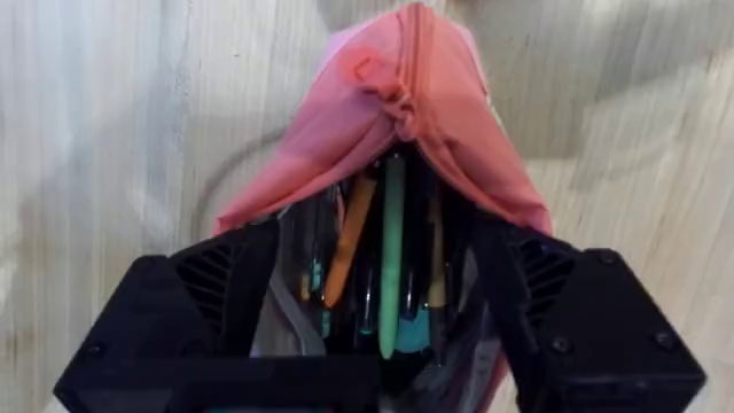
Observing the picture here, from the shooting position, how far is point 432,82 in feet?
0.657

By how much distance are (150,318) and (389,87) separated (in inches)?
5.22

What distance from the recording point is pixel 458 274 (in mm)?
234

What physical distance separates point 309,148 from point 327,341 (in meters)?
0.129

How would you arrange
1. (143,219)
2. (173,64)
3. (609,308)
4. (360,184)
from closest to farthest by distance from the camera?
(609,308) → (360,184) → (173,64) → (143,219)

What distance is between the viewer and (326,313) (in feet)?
0.842

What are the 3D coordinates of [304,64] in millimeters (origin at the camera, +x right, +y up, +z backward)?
(-38, 77, -238)

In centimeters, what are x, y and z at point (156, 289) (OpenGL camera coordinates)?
(-6.5, -2.7, -12.6)

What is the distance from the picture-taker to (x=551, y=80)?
23.3 centimetres

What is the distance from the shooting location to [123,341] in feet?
0.355

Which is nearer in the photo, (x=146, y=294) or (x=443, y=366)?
(x=146, y=294)

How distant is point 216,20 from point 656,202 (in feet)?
0.896

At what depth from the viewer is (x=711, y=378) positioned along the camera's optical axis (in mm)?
266

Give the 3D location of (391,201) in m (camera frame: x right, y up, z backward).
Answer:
(0.010, 0.000, -0.221)

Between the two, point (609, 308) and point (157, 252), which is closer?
point (609, 308)

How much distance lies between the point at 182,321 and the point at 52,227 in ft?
0.714

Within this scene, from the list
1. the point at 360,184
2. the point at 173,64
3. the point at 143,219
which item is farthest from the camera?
the point at 143,219

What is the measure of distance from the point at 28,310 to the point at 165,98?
0.178 m

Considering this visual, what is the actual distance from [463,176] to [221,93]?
148 mm

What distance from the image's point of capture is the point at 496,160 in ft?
0.654

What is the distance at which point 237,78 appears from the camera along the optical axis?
0.792ft

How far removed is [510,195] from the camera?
197mm

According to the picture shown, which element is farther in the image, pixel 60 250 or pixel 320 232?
pixel 60 250
